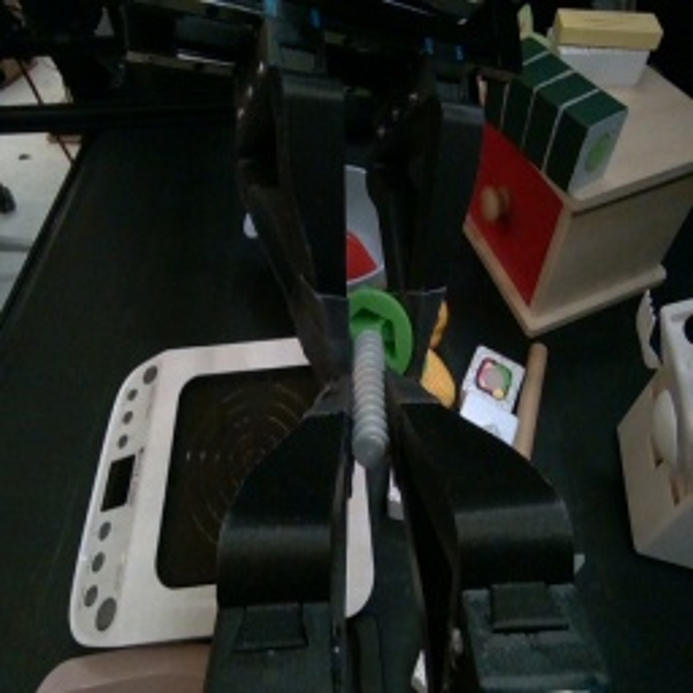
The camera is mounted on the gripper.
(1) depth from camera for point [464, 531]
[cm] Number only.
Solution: 7.2
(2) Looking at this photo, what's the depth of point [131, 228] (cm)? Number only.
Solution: 43.6
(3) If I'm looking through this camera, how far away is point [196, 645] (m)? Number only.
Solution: 0.238
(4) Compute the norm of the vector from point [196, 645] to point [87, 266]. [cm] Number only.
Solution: 29.9
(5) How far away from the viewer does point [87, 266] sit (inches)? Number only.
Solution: 16.0
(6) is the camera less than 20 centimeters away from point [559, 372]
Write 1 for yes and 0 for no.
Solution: 0
